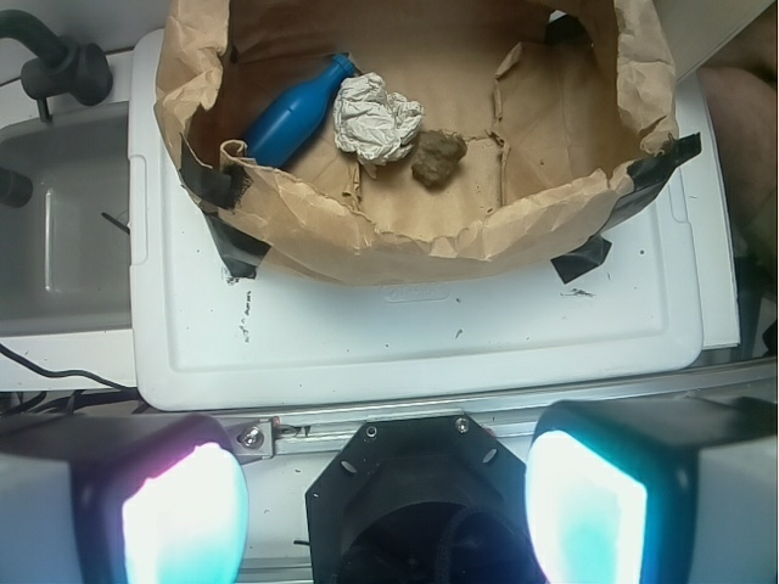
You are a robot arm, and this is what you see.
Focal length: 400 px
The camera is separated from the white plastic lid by 283 millimetres.
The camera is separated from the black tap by 274 millimetres.
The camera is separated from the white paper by 255 millimetres.
